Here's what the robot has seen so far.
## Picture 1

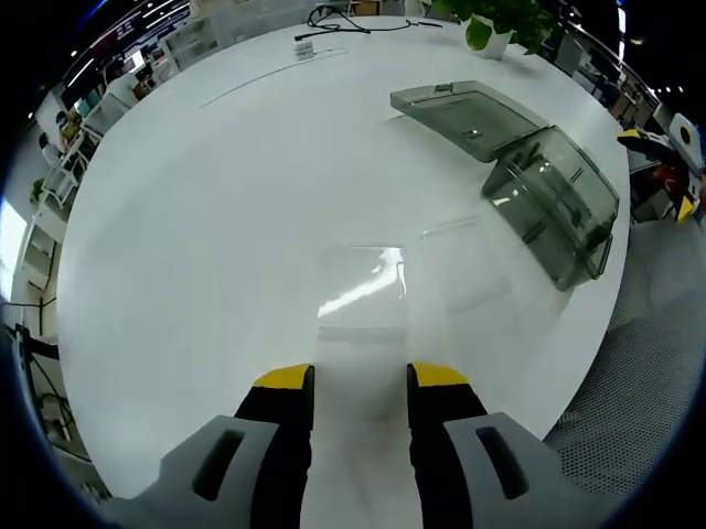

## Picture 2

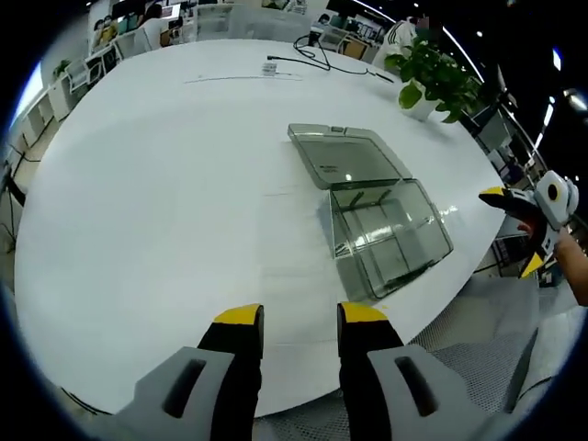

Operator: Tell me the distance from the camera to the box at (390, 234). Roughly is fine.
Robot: 239 millimetres
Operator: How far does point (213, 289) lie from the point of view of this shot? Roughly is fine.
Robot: 157 millimetres
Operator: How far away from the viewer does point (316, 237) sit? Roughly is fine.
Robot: 210 millimetres
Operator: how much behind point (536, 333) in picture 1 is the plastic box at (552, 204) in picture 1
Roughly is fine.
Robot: 42 millimetres
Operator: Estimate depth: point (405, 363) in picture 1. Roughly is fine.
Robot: 126 millimetres
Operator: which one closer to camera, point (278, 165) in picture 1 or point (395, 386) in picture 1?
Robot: Point (395, 386) in picture 1
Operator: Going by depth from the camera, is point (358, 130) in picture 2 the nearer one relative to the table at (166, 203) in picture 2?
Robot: No
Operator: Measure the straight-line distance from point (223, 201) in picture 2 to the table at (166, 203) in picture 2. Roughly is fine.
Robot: 69 millimetres
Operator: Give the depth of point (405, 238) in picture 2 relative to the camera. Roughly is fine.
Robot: 244 millimetres
